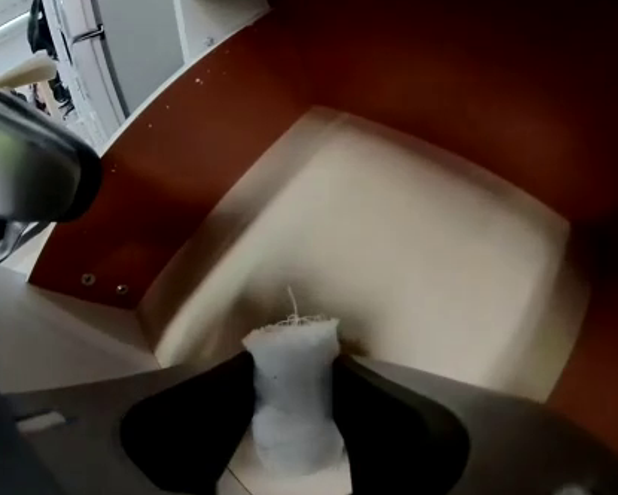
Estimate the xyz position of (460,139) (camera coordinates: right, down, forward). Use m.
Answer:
(0.107, -0.075, 0.133)

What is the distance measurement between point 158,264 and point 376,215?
0.605 feet

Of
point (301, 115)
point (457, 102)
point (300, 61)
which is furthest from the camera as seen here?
point (301, 115)

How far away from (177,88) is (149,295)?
17.2 cm

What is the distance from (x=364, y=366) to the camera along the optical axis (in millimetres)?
81

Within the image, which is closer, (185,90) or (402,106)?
(185,90)

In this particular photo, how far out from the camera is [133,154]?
0.116 meters

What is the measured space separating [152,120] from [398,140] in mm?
177

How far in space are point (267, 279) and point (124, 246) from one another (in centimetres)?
11.5

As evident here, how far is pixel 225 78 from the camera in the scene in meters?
0.132

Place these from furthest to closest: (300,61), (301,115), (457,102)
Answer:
(301,115)
(300,61)
(457,102)

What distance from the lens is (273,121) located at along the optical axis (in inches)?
7.26

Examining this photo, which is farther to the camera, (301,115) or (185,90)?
(301,115)

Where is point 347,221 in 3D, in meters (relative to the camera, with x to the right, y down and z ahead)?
(0.027, -0.018, 0.153)

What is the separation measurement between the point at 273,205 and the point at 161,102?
108 millimetres

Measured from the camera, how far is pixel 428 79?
11.5 centimetres

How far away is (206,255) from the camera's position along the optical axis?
0.176 m

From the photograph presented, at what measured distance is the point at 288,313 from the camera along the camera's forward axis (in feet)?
0.467

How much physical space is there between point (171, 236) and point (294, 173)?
116 mm

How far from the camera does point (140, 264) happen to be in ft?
0.528

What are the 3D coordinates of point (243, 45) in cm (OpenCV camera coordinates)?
(-4.5, -14.4, 12.4)

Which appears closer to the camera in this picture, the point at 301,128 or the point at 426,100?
the point at 426,100

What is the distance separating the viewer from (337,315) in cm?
13.4
